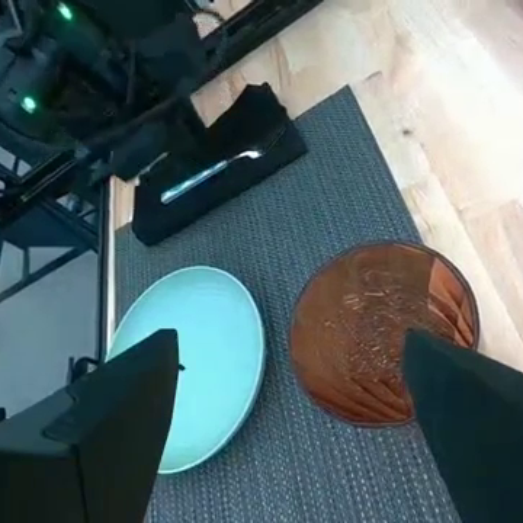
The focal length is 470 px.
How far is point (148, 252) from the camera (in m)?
0.595
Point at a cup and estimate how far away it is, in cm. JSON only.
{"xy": [385, 333], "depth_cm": 21.0}
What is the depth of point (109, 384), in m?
0.075
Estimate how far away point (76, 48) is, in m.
0.399
